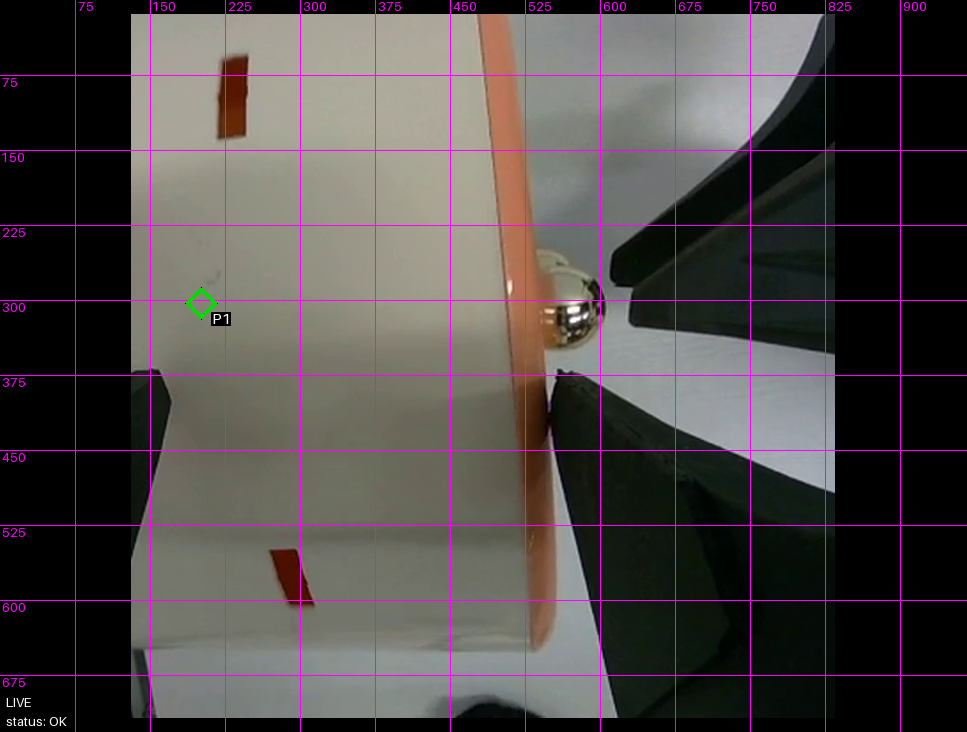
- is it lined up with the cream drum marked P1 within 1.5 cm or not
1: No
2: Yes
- 1
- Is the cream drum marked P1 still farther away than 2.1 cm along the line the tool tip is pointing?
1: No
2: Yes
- 1
